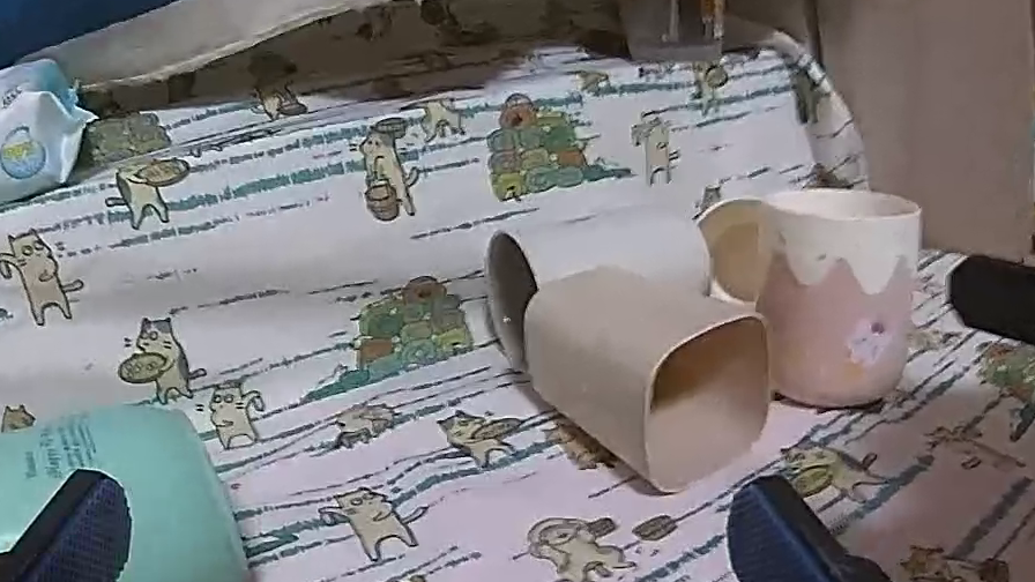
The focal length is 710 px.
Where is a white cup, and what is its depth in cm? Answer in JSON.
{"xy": [662, 247], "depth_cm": 37.6}
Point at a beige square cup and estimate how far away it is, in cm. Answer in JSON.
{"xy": [643, 398], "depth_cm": 25.3}
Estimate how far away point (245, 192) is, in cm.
36.3
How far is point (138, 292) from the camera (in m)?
0.351
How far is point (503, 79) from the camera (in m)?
0.469
